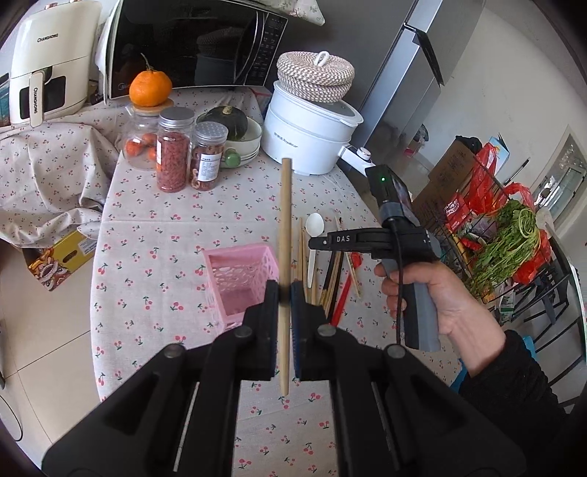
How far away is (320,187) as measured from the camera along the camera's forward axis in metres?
0.546

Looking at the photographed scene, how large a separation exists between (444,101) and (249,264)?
9.836 ft

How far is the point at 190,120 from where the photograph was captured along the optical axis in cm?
29.3

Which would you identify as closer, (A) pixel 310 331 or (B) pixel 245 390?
(A) pixel 310 331

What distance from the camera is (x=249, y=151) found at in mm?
454

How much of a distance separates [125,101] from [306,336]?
0.570 meters

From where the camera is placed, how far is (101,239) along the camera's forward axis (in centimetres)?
26.6

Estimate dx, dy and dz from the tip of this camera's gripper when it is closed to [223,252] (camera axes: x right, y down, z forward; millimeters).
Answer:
(-60, -13, 93)

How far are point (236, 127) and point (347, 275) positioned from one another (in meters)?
0.364

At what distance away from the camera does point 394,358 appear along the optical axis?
5.9 cm

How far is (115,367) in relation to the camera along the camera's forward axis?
174 mm

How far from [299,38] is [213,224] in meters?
0.730

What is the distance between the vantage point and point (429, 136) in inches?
86.40

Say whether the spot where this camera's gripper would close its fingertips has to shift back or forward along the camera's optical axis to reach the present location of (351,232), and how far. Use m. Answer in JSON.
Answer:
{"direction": "forward", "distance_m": 0.106}

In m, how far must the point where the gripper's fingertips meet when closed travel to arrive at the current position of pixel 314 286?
0.235

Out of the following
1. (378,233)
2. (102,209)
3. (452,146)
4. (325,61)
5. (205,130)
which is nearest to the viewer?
(378,233)

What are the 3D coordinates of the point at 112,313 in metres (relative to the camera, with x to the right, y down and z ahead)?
(-0.220, 0.107, 0.215)

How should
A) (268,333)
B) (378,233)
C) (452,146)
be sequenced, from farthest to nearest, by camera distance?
(452,146)
(378,233)
(268,333)

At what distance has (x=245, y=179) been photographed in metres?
0.466

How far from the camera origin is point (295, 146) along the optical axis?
483 millimetres

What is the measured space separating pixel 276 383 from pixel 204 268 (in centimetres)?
19.0

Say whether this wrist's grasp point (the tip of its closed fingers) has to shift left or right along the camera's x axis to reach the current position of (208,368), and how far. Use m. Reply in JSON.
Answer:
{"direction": "left", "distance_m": 0.023}

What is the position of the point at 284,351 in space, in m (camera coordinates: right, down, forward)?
(0.001, 0.078, 0.132)

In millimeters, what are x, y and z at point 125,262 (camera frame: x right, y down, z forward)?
(-226, 46, 263)

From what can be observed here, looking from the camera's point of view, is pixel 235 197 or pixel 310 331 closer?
pixel 310 331

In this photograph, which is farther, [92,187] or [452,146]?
[452,146]

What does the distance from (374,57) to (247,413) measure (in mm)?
839
